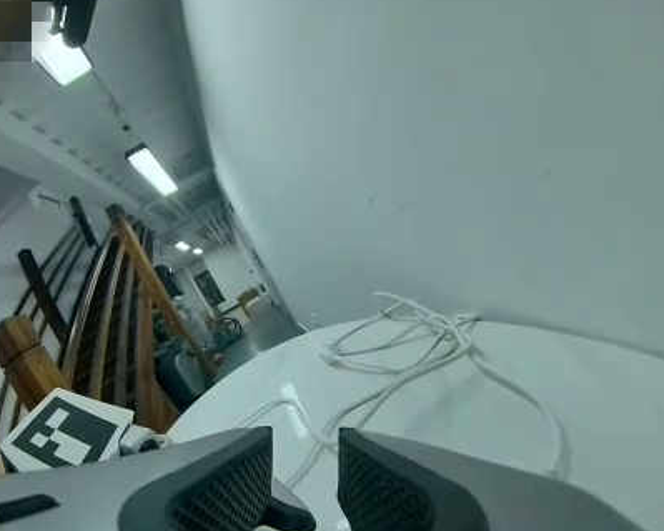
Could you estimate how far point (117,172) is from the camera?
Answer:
2043 millimeters
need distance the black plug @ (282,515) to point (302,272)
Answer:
1280 millimeters
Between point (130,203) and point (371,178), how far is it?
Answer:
3245 millimeters
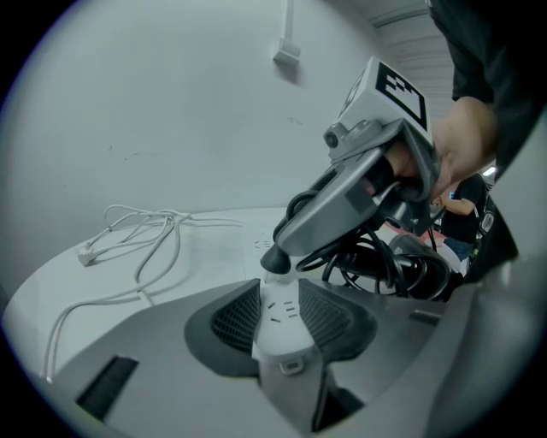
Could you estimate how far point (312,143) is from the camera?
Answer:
455 millimeters
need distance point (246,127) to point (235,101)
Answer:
90 millimeters
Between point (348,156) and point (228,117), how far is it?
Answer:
365 millimeters
